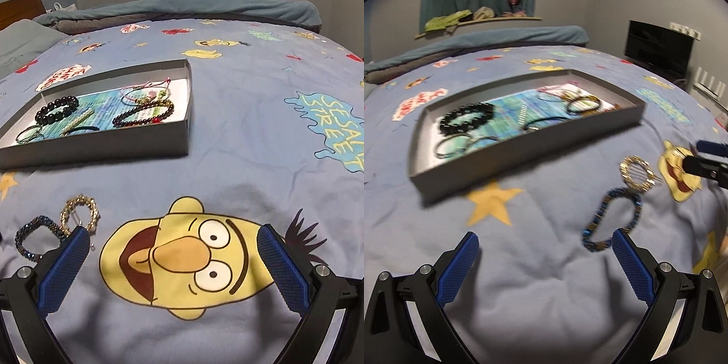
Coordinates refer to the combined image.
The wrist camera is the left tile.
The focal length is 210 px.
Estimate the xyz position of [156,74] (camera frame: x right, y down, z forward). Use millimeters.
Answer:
(-40, -172, 301)

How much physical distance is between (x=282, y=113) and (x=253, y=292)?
206mm

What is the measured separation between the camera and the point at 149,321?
0.370ft

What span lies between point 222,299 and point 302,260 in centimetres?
6.2

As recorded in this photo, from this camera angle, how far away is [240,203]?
14.8cm

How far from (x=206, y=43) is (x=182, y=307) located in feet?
1.982

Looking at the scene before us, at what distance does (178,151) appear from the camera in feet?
0.594

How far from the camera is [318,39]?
0.587 m

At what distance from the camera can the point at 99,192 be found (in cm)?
16.9

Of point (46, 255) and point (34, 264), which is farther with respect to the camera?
point (34, 264)

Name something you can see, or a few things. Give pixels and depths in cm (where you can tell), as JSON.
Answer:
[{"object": "blue cartoon bedspread", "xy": [258, 152], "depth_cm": 18.4}, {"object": "grey tray", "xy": [92, 155], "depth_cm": 18.6}, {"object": "blue beaded bracelet", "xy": [36, 232]}, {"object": "gold round hair clip", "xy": [80, 213], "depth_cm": 16.0}, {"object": "black bead bracelet", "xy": [57, 110]}]

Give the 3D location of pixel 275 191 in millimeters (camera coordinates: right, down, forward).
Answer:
(71, 8, 149)

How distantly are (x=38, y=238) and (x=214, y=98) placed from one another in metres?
0.263

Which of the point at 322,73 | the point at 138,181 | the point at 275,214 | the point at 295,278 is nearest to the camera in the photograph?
the point at 295,278

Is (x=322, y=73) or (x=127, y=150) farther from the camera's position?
(x=322, y=73)

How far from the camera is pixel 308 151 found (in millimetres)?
186

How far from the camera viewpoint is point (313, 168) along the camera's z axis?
170mm

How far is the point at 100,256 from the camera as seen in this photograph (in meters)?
0.140
